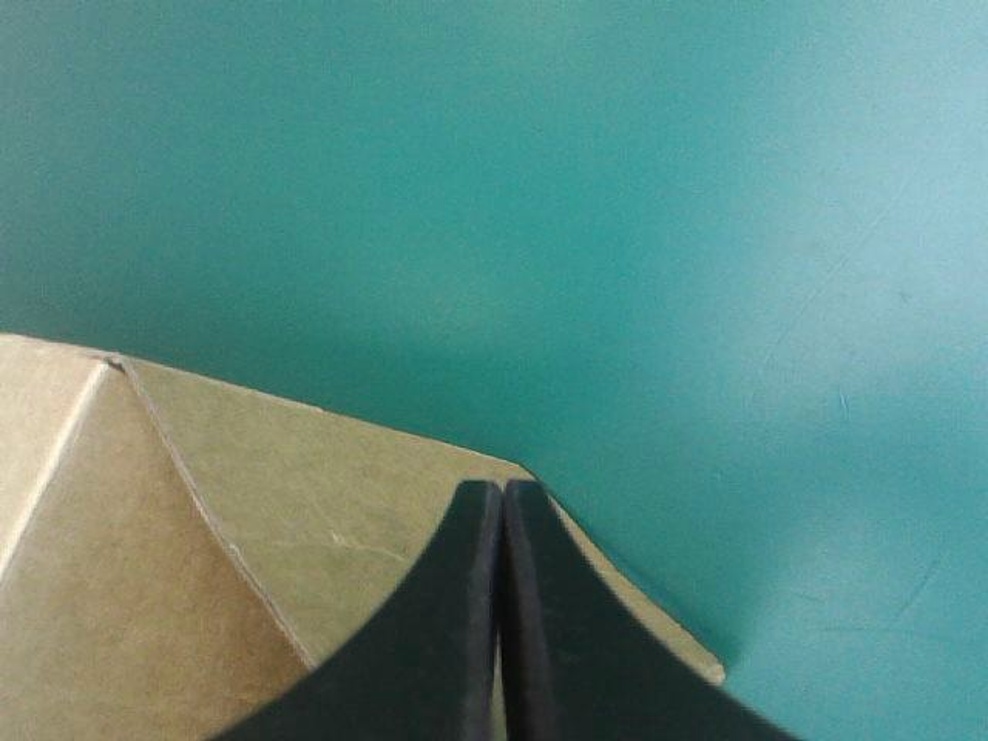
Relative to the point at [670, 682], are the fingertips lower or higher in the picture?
higher
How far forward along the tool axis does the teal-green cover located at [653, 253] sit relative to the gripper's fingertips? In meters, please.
0.169
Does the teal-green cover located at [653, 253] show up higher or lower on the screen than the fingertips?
higher
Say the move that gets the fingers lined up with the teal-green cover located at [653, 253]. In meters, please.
0.057 to the right, then 0.002 up
